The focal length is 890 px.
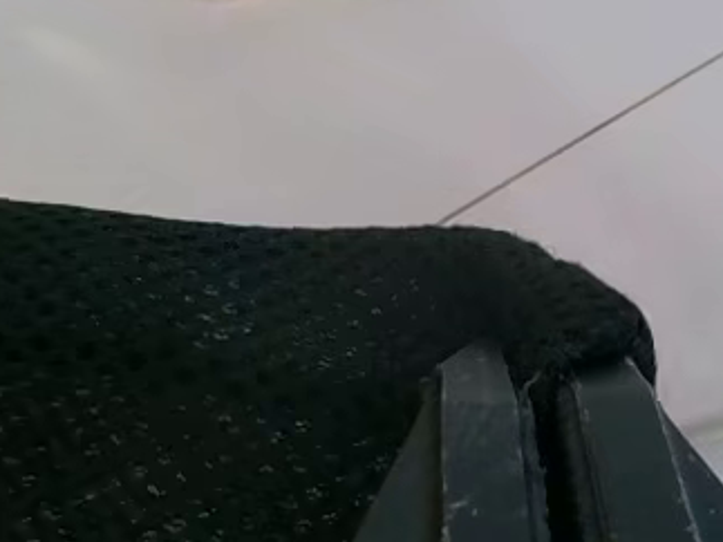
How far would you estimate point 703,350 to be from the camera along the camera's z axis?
0.31 metres

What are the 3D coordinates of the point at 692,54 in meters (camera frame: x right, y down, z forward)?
(0.172, -0.112, 0.446)

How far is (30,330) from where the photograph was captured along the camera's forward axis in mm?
120

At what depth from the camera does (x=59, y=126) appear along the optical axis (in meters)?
0.28

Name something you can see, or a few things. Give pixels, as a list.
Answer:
- black drawstring pouch (61, 498)

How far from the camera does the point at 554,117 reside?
37.1 cm

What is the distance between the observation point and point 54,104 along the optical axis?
0.950 ft

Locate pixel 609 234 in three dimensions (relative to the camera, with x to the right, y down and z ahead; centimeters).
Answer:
(9.6, -1.4, 33.5)

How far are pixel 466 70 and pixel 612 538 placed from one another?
12.91 inches

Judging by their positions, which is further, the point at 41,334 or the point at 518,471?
the point at 41,334

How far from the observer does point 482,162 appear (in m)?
0.34

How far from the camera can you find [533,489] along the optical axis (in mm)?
67

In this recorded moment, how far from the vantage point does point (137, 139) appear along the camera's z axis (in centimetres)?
29.0

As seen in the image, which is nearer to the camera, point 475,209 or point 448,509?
point 448,509

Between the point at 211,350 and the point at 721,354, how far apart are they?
24.9cm

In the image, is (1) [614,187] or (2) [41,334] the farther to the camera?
(1) [614,187]

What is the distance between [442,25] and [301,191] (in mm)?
130

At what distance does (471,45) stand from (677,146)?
4.07 inches
